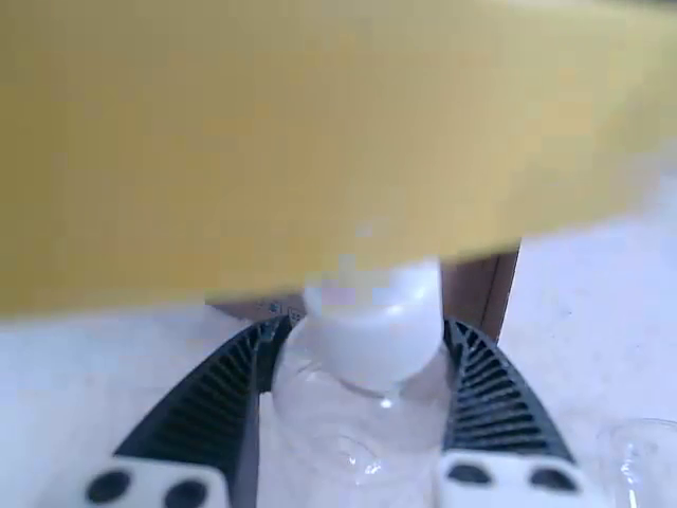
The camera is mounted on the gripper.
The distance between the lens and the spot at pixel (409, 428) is 11.2 cm.
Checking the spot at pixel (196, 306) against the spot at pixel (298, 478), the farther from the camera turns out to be the spot at pixel (196, 306).
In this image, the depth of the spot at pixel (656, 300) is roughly 32.9 cm.
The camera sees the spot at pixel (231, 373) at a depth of 10.4 cm.
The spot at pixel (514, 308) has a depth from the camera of 30.9 cm.
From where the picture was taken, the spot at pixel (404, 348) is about 9.9 cm away.
